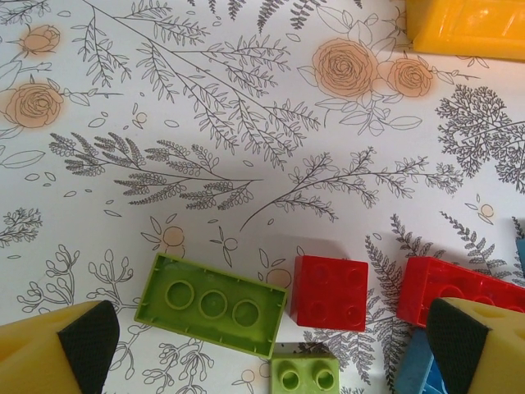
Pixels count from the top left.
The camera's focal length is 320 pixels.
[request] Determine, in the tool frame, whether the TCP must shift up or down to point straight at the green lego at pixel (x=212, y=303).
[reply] Move the gripper down.
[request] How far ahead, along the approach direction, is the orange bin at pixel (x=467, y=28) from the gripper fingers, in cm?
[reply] That'd be 12.2 cm.
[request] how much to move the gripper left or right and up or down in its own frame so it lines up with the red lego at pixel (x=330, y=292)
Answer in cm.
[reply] Move the gripper 2.7 cm to the right and 2.9 cm down.
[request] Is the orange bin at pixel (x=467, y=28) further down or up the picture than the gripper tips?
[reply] In the picture, the orange bin at pixel (x=467, y=28) appears further up.
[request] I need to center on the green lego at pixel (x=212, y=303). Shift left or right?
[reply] Left.
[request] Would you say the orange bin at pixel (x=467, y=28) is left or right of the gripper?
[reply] Should be right.
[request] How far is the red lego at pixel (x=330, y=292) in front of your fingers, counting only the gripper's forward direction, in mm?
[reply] 41 mm more.
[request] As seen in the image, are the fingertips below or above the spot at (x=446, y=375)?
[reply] In the image, the fingertips are above the spot at (x=446, y=375).
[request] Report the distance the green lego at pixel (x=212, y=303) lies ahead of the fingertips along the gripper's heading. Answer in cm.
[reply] About 4.3 cm along the axis.
